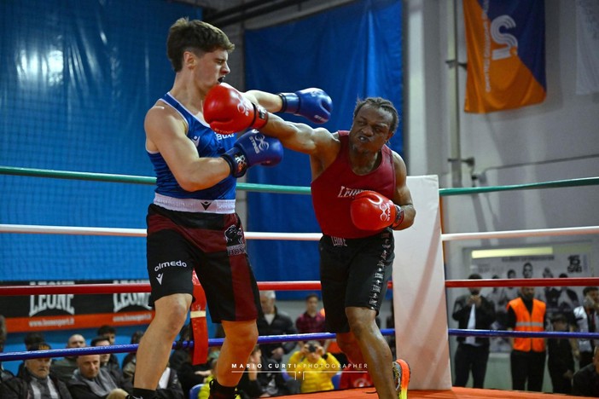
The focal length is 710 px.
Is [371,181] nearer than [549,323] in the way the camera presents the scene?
Yes

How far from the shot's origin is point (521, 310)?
284 inches

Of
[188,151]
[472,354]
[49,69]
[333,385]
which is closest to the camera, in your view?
[188,151]

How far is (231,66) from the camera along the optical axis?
35.2 feet

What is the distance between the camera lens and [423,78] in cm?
895

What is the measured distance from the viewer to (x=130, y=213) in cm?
926

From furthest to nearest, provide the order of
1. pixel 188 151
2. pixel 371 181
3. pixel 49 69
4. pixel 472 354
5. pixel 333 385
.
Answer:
pixel 49 69, pixel 472 354, pixel 333 385, pixel 371 181, pixel 188 151

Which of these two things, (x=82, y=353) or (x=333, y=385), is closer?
(x=82, y=353)

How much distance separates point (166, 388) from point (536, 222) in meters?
5.14

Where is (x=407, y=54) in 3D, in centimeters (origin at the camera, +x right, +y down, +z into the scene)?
(139, -187, 915)

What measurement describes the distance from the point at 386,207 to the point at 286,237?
2.65 ft

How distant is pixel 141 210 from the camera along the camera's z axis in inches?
373

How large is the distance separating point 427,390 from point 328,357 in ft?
5.65

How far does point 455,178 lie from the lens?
8.81 m

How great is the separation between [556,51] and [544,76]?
12.2 inches

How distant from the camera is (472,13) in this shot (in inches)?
339

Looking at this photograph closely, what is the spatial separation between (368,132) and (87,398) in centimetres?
293

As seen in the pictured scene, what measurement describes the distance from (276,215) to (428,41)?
3.19 metres

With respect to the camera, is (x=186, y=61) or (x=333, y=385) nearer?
(x=186, y=61)

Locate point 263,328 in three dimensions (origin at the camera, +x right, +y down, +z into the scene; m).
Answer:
(-0.24, 0.86, 4.73)

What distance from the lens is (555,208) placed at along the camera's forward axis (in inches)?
318

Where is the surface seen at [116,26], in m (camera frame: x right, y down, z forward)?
(-2.41, -2.28, 9.38)

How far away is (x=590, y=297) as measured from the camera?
682 cm
